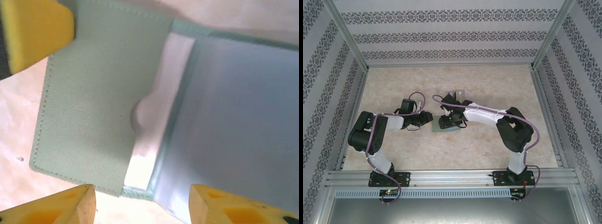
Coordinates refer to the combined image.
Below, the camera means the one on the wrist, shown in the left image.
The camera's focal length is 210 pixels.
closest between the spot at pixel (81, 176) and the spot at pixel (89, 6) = spot at pixel (89, 6)
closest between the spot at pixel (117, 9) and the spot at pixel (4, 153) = spot at pixel (117, 9)
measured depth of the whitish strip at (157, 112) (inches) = 5
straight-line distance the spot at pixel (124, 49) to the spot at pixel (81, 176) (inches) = 3
